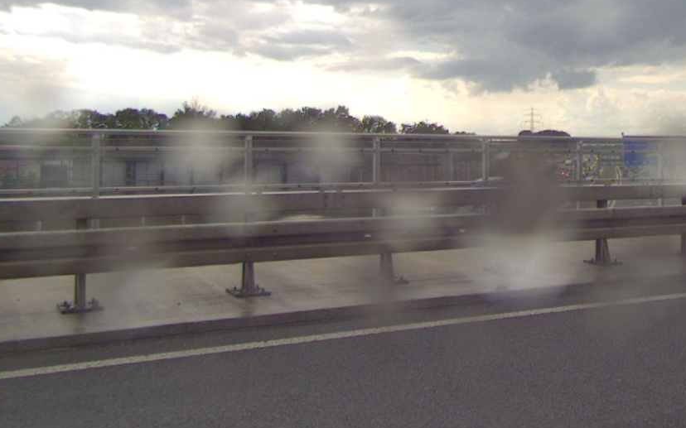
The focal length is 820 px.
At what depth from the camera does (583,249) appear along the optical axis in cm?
909

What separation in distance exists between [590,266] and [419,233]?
218cm

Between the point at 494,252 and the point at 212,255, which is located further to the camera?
the point at 494,252

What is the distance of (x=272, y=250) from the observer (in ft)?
22.2

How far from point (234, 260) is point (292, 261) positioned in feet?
3.44

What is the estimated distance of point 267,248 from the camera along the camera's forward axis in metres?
6.78

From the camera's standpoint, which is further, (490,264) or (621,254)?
(621,254)

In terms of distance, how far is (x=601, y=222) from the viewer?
831cm

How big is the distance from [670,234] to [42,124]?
7792mm

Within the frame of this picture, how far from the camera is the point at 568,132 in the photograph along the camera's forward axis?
41.0ft

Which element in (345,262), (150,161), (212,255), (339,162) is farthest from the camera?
(150,161)

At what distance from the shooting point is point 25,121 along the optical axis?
30.1 feet

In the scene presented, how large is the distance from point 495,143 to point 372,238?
17.3 feet

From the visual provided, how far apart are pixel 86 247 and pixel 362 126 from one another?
530 centimetres

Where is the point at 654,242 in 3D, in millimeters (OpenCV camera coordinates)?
(3806, 348, 9758)

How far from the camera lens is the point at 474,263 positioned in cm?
805

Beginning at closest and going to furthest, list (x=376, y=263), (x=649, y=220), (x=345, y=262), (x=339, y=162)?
(x=376, y=263)
(x=345, y=262)
(x=649, y=220)
(x=339, y=162)

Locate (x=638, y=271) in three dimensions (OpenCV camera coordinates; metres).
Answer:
(2.94, 0.56, 7.97)

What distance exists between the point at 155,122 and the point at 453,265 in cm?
400

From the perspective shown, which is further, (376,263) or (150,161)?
(150,161)

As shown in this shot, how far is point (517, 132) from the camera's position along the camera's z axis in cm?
1204

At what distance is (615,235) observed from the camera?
33.5 feet

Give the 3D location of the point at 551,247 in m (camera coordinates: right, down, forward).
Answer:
(2.41, 0.38, 9.33)
